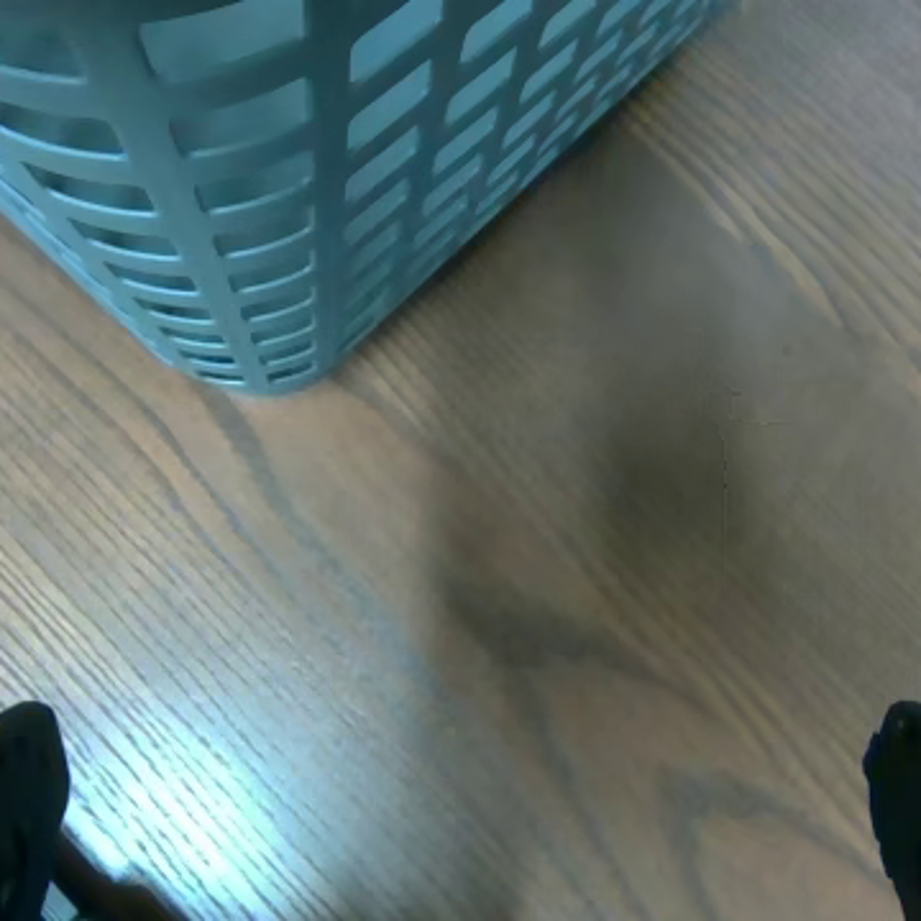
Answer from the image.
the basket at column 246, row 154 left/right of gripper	left
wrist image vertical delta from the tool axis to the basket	up: 2.2 inches
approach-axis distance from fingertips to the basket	3.9 inches
